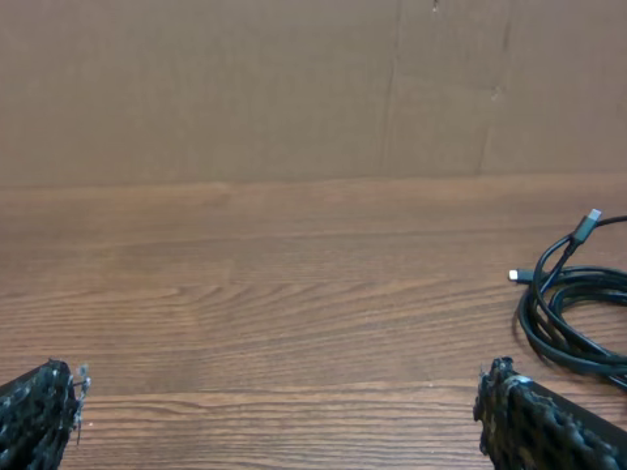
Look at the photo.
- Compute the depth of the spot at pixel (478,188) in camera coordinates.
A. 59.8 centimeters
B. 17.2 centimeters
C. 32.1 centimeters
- A.
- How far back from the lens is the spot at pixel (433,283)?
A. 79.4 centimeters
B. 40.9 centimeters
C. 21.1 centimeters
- B.
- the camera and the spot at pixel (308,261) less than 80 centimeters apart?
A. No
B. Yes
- B.
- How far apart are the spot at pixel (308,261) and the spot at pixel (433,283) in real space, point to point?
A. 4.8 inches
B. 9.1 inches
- A.
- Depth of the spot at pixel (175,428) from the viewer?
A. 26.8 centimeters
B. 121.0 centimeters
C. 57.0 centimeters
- A.
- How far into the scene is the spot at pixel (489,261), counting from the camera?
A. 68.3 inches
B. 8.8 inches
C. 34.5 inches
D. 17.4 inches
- D.
